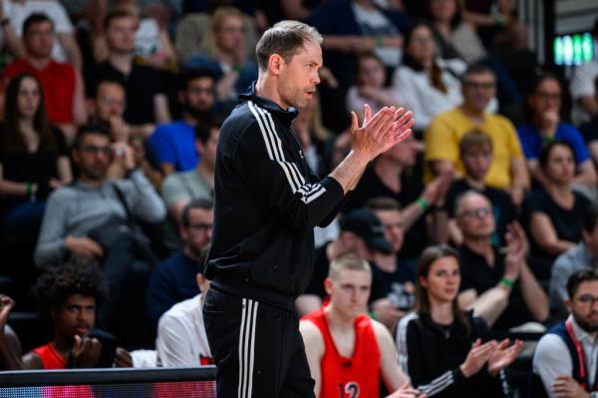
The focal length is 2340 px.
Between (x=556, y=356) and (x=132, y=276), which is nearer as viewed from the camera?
(x=556, y=356)

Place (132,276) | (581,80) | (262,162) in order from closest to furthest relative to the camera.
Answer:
(262,162)
(132,276)
(581,80)

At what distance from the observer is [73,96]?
1780cm

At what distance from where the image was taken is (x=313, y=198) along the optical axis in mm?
7504

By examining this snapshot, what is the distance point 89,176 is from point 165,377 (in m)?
6.66

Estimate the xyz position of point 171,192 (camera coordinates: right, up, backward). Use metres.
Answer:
(-0.89, 0.05, -16.41)

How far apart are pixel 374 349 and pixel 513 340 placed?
1.53 m

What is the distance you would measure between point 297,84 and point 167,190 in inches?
342

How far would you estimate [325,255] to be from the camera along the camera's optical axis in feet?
48.9

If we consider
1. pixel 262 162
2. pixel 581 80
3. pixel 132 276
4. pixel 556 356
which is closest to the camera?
pixel 262 162

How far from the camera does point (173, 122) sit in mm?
18547

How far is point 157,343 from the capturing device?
1204 centimetres

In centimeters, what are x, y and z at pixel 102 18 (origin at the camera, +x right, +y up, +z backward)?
(-163, 149, -1933)

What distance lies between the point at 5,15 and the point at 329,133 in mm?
3029

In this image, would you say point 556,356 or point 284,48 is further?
point 556,356

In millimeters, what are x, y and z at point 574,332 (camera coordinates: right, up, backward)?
(1462, -708, -12414)

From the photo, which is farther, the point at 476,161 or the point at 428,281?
the point at 476,161

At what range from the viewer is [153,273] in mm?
14102

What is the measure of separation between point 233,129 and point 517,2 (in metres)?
17.5

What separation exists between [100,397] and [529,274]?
7.38m

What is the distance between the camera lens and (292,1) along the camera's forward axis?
70.7ft

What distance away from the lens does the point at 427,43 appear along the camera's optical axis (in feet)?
66.5

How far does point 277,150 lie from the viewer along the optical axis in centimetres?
763
